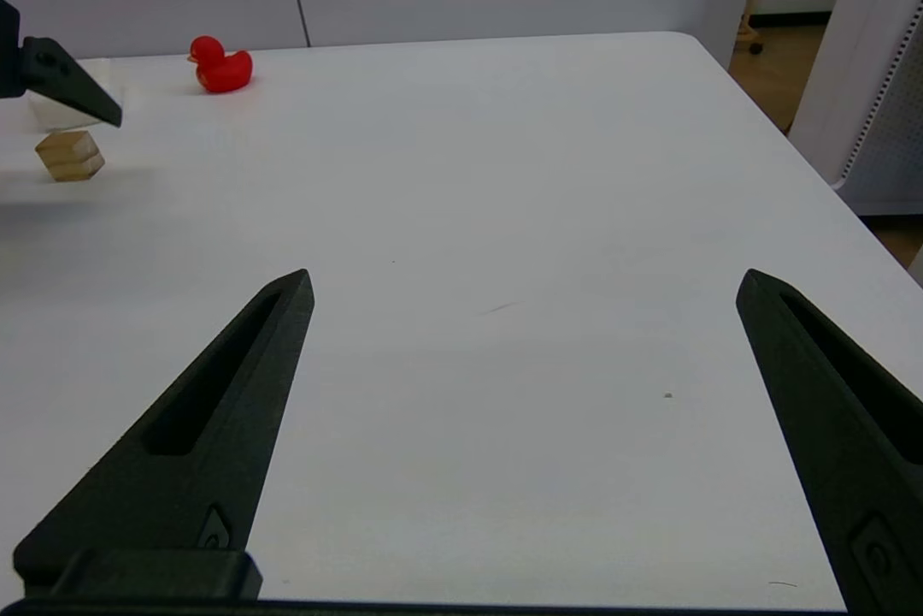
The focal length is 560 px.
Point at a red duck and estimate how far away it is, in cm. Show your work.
Location: (220, 66)
Opposite edges: (207, 92), (225, 51)
Span in pixels = sqrt((225 - 207)^2 + (92 - 51)^2) = 45 px
Actual span ≈ 4.6 cm
Distance from the camera = focal length * actual span / span in pixels = 560 * 4.6 / 45 = 57.2 cm
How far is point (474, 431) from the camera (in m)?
0.273
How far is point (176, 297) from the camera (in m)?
0.350
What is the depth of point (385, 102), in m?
0.556
